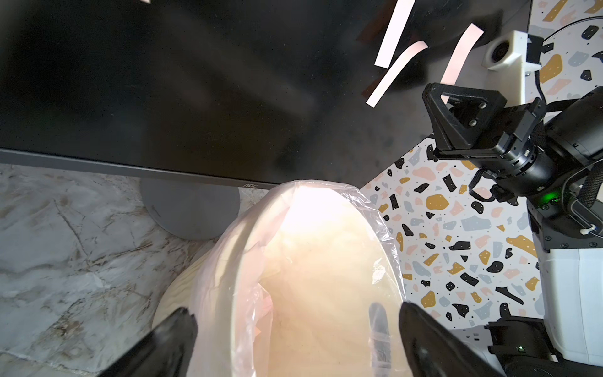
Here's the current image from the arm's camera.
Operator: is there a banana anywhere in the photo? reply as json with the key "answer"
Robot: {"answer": "no"}
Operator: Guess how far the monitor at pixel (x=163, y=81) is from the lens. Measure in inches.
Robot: Approximately 6.2in.
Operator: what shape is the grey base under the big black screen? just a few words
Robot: round, like a disc
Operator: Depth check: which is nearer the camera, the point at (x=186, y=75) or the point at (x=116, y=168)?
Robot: The point at (x=186, y=75) sits closer.
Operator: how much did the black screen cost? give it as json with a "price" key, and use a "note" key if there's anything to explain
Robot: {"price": null, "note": "can't tell the price from a photo"}
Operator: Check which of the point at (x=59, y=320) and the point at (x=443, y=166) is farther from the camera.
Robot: It would be the point at (x=443, y=166).
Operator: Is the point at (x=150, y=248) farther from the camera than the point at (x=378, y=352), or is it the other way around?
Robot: The point at (x=150, y=248).
